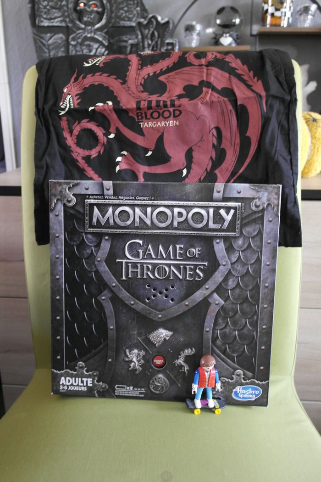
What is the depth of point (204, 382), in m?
0.524
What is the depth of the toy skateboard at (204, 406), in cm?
54.1
